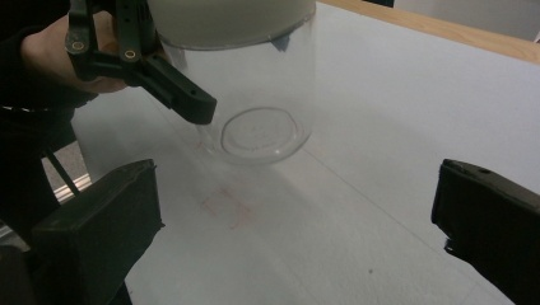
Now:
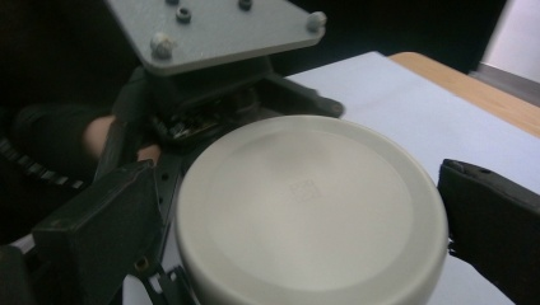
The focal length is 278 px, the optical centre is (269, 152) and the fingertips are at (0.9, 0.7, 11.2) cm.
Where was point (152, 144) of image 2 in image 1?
[103, 9]
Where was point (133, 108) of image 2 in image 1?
out of view
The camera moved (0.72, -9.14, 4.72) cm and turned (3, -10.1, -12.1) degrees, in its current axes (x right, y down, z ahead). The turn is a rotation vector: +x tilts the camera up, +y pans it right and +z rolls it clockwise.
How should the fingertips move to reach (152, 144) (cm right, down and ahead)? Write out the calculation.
In image 1: (103, 9)
Lens distortion: small
With the camera's turn undone = (103, 9) rotated by (-3, 10.1, 12.1) degrees = (195, 13)
Disparity in y = 13 - 144 = -131 px
Pixels from centre = 13 - 152 = -139 px
Depth = (focal length * move down - pixels from centre * move ahead) / disparity = (278 * (-9.14) - (-139) * 4.72) / (-131) = (-2540.92 - (-656.08)) / (-131) = -1884.84 / (-131) = 14.4 cm
Right of the camera = (x - centre x) * depth / focal length = (152 - 269) * 14.4 / 278 = -6.1 cm
Down from the camera = (y - centre y) * depth / focal length = (144 - 152) * 14.4 / 278 = -0.4 cm
From the fingertips = (right, down, depth) - fingertips = (-6.1, -0.4, 14.4) - (0.9, 0.7, 11.2) = (-7.0, -1.1, 3.2) cm
Is that point where the fingertips would close? no
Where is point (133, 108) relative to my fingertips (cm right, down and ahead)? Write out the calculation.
In image 1: out of view, so can't triangulate
Depth by eye ~ 13.2 cm
Right of the camera = (x - centre x) * depth / focal length = (133 - 269) * 13.2 / 278 = -6.5 cm
Down from the camera = (y - centre y) * depth / focal length = (108 - 152) * 13.2 / 278 = -2.1 cm
From the fingertips = (right, down, depth) - fingertips = (-6.5, -2.1, 13.2) - (0.9, 0.7, 11.2) = (-7.4, -2.8, 2.0) cm
Is that point where the fingertips would close? no
